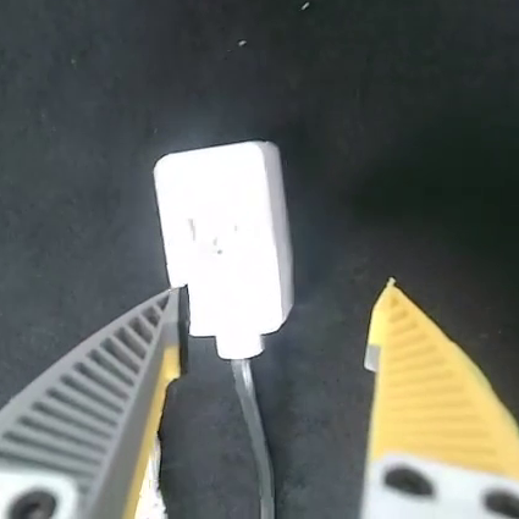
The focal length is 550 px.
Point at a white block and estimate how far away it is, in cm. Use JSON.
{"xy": [225, 232], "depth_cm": 14.6}
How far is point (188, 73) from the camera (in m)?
0.16
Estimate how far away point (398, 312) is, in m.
0.12
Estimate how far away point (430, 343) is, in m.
0.11
